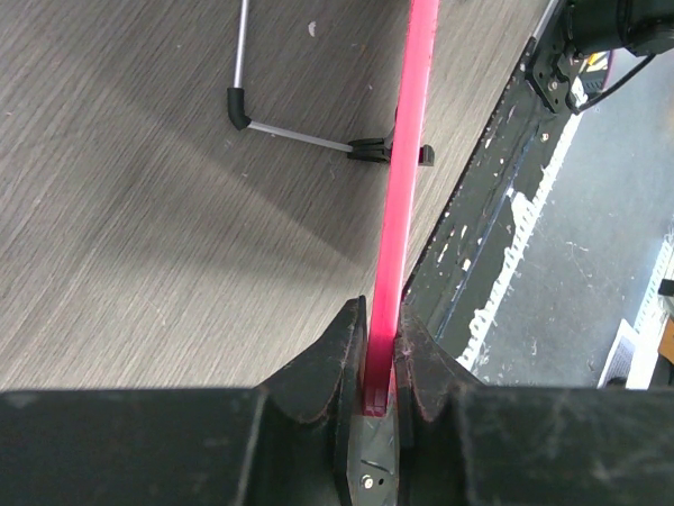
- Tell which is farther away: the spot at x=393, y=286 or the spot at x=585, y=227.
- The spot at x=585, y=227.
- What's the camera's distance to the spot at x=429, y=385, in cm?
- 8.0 centimeters.
- Judge whether the spot at x=671, y=323 lies more than 140 centimeters away from the camera. Answer yes or no.
- No.
- Which one is farther, camera-wise: the spot at x=568, y=288 or the spot at x=14, y=20?
- The spot at x=568, y=288.
- How far is it from the spot at x=585, y=227 over to the spot at x=429, y=385, in cm?
- 60.2 centimeters.
- If I'm looking through this camera, how far away is the spot at x=256, y=256, in cm?
- 34.3 centimeters.
